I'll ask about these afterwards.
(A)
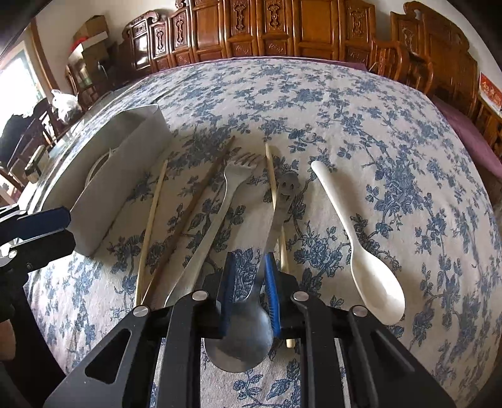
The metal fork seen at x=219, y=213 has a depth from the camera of 6.4 in.
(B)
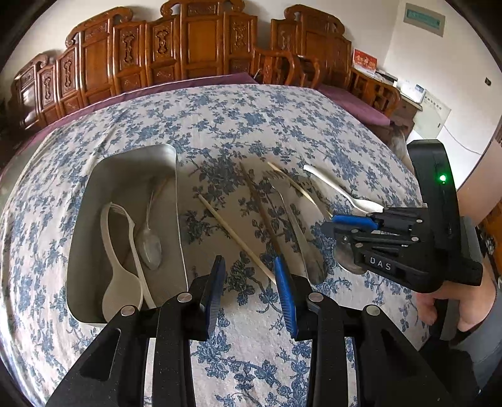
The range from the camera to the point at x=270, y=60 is 29.9 in.
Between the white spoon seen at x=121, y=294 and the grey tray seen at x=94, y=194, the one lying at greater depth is the grey tray.
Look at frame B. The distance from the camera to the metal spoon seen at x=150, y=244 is 7.7 in.
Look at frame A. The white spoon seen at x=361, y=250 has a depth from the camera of 5.0 in.
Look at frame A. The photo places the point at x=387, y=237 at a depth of 5.2 in.
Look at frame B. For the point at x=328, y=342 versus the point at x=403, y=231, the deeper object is the point at x=403, y=231.
